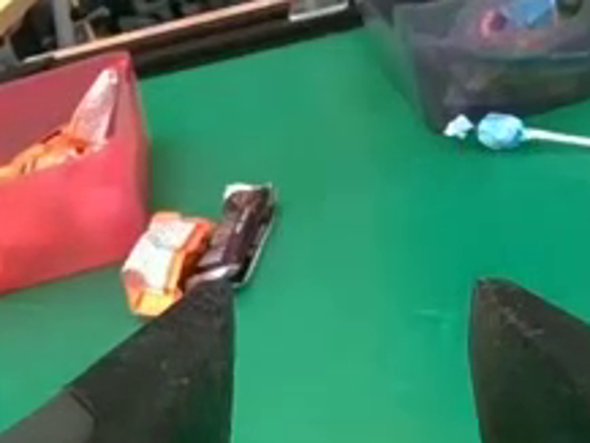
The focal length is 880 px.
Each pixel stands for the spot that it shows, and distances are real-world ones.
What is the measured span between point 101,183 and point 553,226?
0.222 m

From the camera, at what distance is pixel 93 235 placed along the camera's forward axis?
46.7 cm

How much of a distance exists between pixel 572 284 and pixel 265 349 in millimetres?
130

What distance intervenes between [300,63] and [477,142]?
0.728ft

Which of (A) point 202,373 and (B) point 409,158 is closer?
(A) point 202,373

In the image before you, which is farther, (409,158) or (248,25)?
(248,25)

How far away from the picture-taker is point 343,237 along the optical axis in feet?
1.447

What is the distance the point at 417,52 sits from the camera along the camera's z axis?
48.4 centimetres

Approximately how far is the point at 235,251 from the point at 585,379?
1.176ft

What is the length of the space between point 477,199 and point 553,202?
3.7 cm

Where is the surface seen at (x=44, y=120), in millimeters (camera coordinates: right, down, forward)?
(-174, -70, 598)

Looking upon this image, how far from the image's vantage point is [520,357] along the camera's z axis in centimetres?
9.1

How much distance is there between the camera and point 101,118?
0.536 m

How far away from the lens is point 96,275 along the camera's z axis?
0.469 m

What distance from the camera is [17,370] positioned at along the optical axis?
410 mm

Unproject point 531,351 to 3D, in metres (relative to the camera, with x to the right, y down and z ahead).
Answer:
(0.023, 0.013, 0.087)

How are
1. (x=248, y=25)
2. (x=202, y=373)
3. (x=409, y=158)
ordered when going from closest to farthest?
(x=202, y=373) < (x=409, y=158) < (x=248, y=25)

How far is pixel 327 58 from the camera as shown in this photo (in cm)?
67.7

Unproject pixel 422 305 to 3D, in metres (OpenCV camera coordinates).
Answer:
(0.053, 0.035, 0.379)

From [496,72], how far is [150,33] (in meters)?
0.415

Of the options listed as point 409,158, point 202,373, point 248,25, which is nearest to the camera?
point 202,373

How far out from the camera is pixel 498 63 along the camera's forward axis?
1.601 ft
